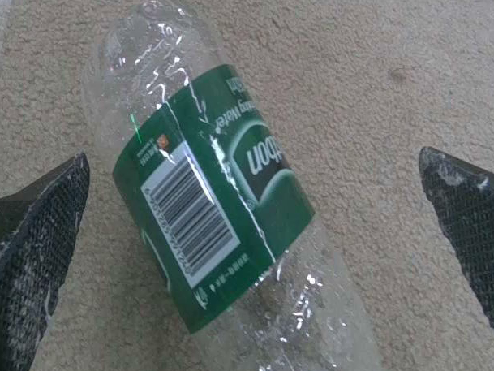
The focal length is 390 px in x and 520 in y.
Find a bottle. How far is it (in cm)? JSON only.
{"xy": [278, 323], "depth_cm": 13.0}
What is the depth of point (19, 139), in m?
0.194
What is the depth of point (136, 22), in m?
0.143
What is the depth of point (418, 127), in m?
0.249
